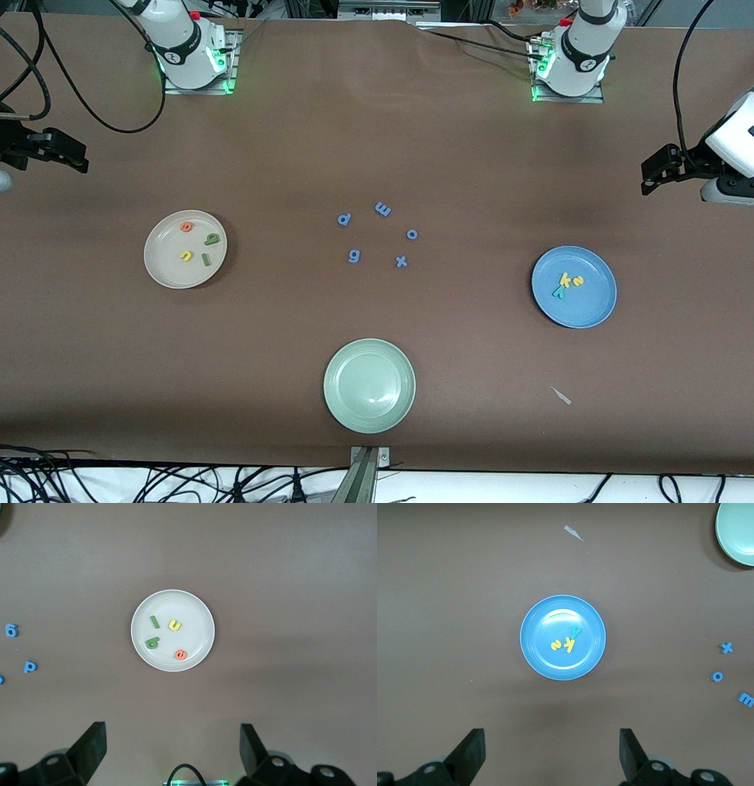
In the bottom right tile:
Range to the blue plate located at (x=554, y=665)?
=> I'd estimate 21.5in.
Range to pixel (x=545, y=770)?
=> I'd estimate 22.8in.
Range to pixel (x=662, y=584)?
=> I'd estimate 21.4in.
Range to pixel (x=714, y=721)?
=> I'd estimate 22.5in.
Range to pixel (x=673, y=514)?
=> I'd estimate 20.9in.
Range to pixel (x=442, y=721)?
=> I'd estimate 22.3in.
